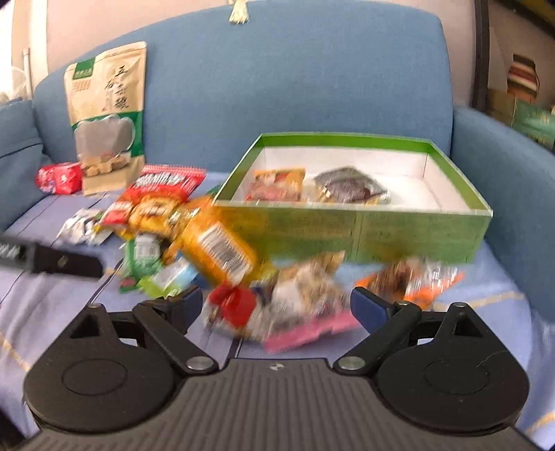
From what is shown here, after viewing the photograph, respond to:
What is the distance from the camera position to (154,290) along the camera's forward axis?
0.200 meters

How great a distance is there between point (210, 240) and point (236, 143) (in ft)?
0.829

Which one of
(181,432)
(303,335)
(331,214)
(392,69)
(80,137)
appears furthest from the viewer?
(80,137)

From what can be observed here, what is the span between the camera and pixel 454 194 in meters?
0.265

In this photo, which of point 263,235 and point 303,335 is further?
point 263,235

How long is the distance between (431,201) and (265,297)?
0.923ft

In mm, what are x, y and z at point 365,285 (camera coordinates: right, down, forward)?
(80, 54, 220)

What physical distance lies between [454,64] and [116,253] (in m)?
0.682

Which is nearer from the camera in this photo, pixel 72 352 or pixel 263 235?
pixel 72 352

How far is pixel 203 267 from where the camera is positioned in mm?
215

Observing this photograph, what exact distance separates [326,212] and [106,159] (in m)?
0.413

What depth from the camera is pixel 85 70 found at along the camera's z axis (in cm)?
33.6

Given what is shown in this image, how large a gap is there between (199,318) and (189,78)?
0.391m

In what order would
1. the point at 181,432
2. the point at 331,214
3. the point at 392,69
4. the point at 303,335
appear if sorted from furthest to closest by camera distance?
the point at 392,69 > the point at 331,214 > the point at 303,335 > the point at 181,432

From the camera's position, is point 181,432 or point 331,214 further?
point 331,214

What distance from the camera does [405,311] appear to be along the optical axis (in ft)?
0.269

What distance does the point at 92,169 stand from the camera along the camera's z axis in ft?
1.278

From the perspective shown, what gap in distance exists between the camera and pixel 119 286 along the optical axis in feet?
0.743

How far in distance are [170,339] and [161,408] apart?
28 mm

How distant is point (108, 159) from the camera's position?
39.4 cm

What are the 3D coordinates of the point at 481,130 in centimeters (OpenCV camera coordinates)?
(28.8, -13.4, 26.1)

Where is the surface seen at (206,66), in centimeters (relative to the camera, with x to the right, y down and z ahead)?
(-12.0, -27.3, 37.3)

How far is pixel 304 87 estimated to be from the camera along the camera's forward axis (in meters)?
0.363
